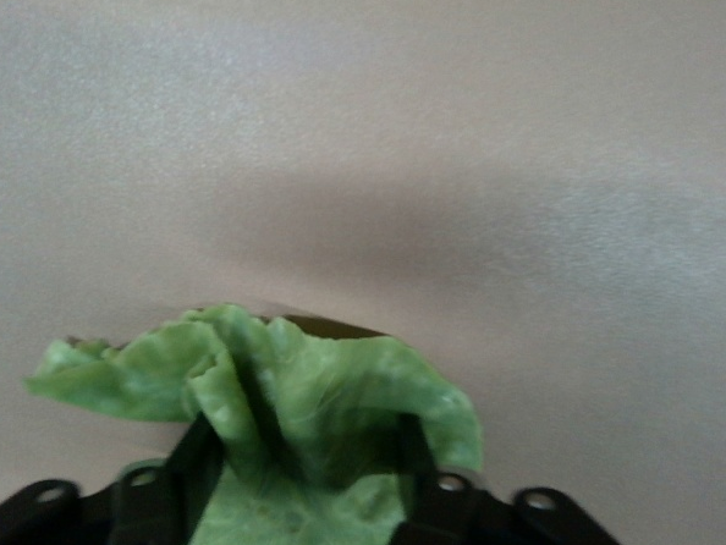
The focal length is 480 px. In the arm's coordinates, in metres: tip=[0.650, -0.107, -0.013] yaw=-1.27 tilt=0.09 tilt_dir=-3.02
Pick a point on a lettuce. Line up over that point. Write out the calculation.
Lettuce: pixel (292, 430)
Spot straight below the gripper: (309, 449)
Gap right in the image ~ -0.002 m
Gap up in the image ~ 0.024 m
Image right, in the arm's axes = (cos(yaw), sin(yaw)) = (cos(-1.27), sin(-1.27)) = (0.296, -0.955)
Image up, in the arm's axes = (-sin(yaw), cos(yaw)) = (0.955, 0.296)
Move = gap right * image right + gap up * image up = -0.002 * (0.296, -0.955) + 0.024 * (0.955, 0.296) = (0.022, 0.009) m
Goal = tip + move = (0.650, -0.107) + (0.022, 0.009) = (0.672, -0.098) m
Distance to move = sqrt(0.022**2 + 0.009**2) = 0.024 m
Lined up to begin with (within 0.02 m)? 0.024 >= 0.02, so no
